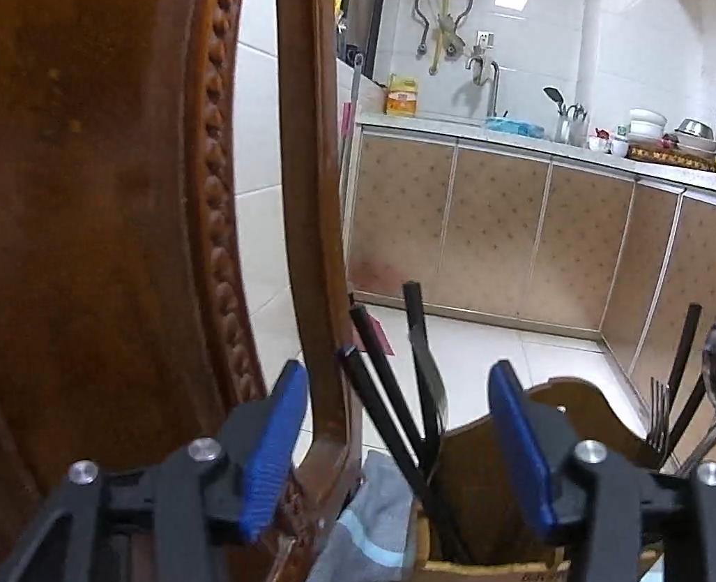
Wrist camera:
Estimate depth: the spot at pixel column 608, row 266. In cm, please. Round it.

156 centimetres.

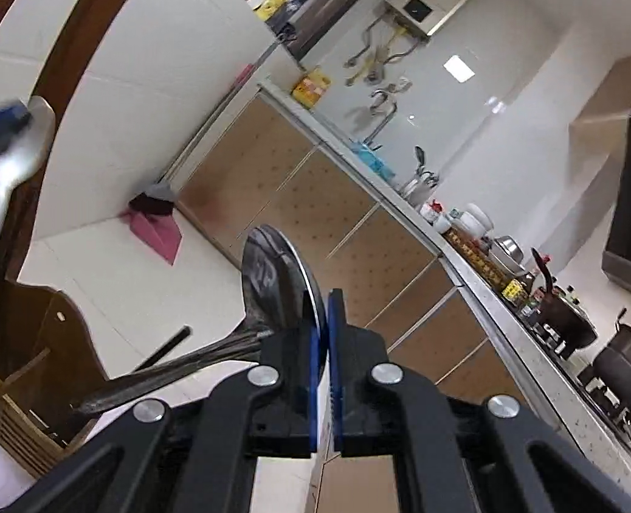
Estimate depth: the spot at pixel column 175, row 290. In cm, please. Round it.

138 centimetres.

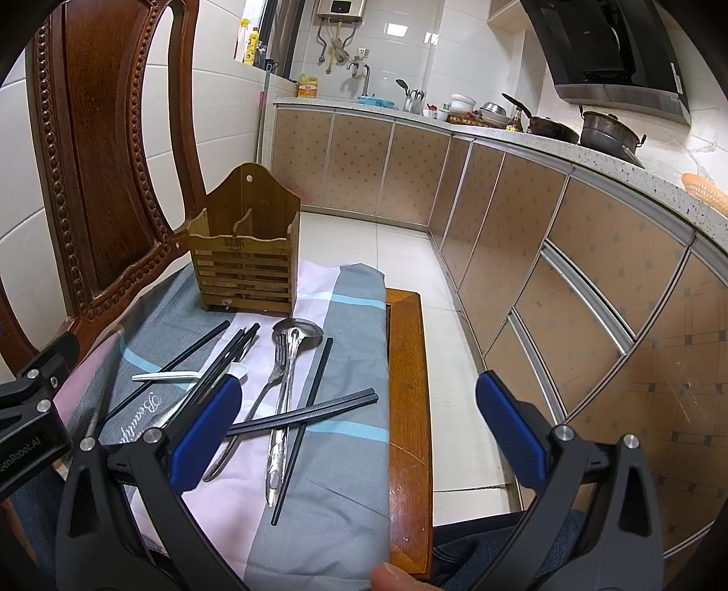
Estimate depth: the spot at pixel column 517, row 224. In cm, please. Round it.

78 centimetres.

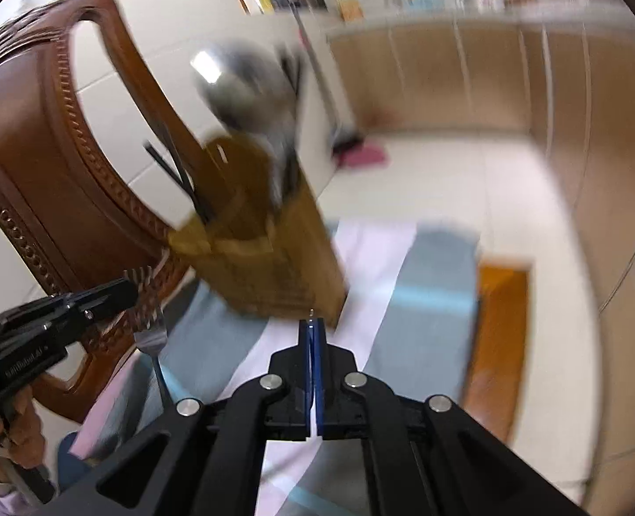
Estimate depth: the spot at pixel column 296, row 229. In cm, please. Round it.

20 centimetres.

